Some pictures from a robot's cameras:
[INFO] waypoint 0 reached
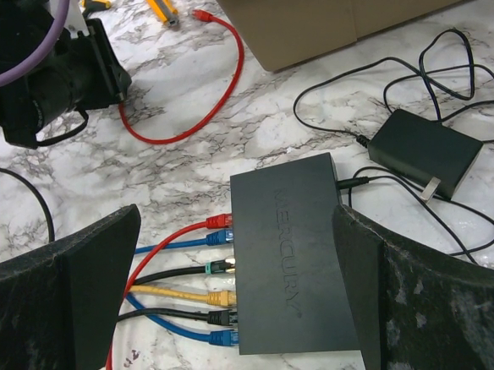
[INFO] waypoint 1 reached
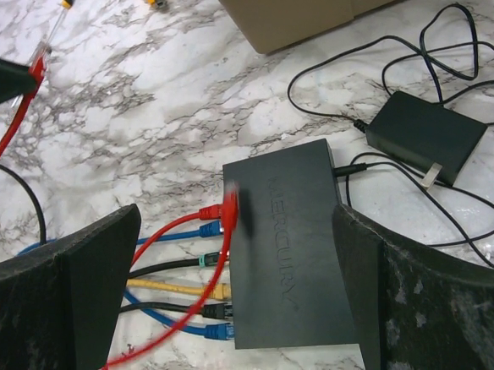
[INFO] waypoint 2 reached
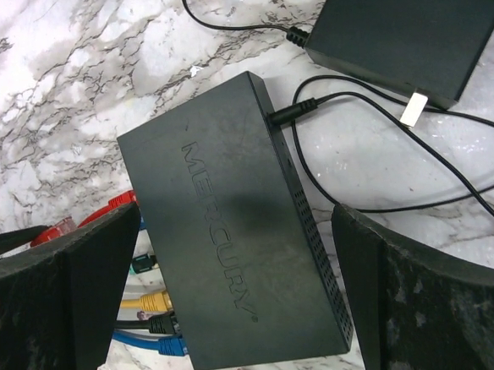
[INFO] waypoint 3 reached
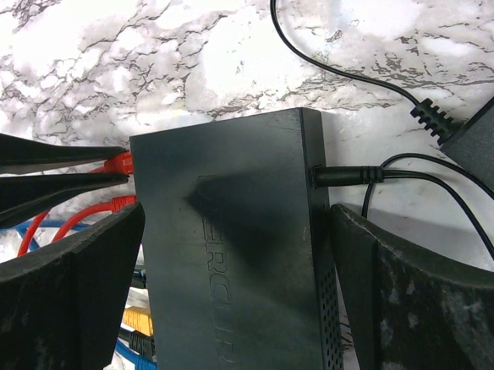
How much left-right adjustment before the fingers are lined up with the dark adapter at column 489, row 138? 76 mm right
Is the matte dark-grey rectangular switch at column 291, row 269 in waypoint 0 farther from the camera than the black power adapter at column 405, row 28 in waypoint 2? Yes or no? Yes
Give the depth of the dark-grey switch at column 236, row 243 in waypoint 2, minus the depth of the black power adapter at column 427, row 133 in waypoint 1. -55 mm
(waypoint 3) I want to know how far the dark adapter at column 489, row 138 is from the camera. 95 mm
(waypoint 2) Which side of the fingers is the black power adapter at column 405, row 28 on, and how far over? 76 mm right
